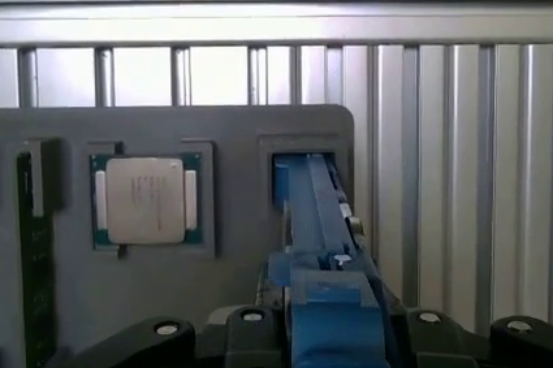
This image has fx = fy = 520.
Operator: width check, the small white-topped square chip at column 143, row 187 vs 1 inch: is it wider
Write 1 for yes and 0 for no.
Robot: 1
Operator: Tell me how far into the scene the small white-topped square chip at column 143, row 187 sits, measured from the camera. (Unit: inches)
Robot: Roughly 9.1 inches from the viewpoint.
